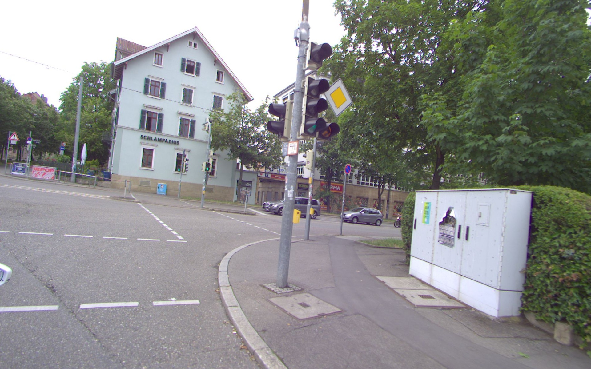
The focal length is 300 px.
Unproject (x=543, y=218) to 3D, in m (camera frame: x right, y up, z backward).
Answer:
(3.25, -0.33, -4.01)

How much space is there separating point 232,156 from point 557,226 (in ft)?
104

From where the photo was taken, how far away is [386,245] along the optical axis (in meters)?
10.4

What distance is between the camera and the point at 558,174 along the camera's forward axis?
497cm

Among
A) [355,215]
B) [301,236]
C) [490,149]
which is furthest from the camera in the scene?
[355,215]

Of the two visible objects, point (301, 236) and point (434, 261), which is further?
point (301, 236)

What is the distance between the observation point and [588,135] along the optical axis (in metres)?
5.31

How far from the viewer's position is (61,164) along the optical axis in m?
28.7

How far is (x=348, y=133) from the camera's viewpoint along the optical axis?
650 inches

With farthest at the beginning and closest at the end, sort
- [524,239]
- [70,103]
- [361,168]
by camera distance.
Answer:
[70,103] > [361,168] > [524,239]

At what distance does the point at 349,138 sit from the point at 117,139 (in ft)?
76.5

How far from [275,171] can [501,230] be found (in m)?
32.3

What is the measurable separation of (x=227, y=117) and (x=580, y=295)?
28.1 meters

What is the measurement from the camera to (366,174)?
36.1 m

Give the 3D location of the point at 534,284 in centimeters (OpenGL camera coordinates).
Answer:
(311, -116, -397)

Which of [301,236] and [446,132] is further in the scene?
[301,236]

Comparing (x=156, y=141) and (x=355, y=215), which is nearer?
(x=355, y=215)

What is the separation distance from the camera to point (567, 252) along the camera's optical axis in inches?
138

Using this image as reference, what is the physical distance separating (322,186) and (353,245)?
81.5ft

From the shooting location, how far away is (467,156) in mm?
5579

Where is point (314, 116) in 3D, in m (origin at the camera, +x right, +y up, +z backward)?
(0.26, 1.08, -4.44)

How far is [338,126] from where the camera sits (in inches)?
179

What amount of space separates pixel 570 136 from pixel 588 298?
3.17 m
